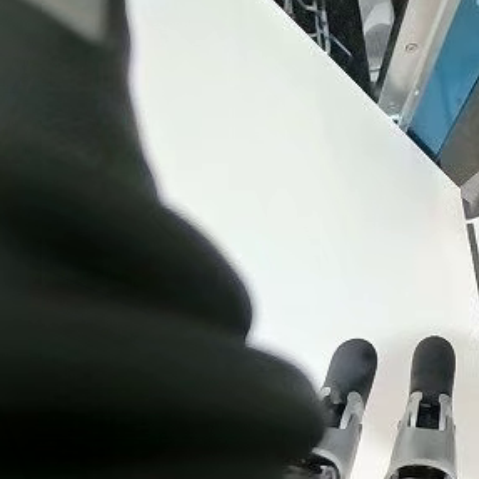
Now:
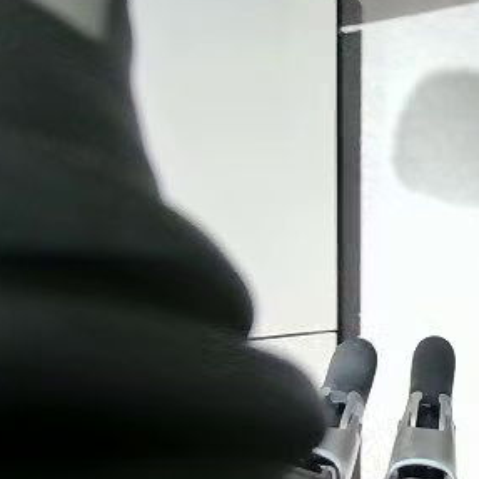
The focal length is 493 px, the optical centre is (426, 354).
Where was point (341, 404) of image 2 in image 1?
on the gripper
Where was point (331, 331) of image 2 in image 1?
out of view
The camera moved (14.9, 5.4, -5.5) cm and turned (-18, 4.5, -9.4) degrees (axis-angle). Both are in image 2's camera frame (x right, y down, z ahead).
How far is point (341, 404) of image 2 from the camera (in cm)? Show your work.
In image 1: it moves with the camera, so can't triangulate
Estimated depth ≈ 11.0 cm
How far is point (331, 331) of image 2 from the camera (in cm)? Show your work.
In image 1: out of view, so can't triangulate
Estimated depth ≈ 56.6 cm
